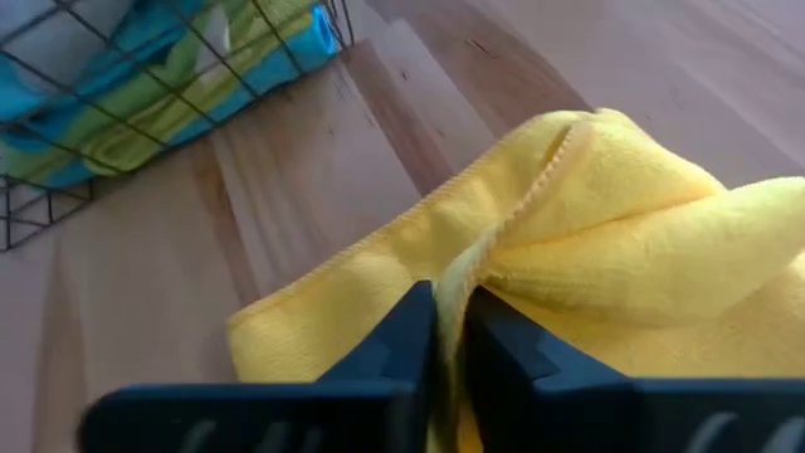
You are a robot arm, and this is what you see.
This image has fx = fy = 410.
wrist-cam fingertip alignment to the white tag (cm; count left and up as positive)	+10.0, +7.6
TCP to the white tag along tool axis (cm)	11.3
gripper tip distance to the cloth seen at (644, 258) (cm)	6.2
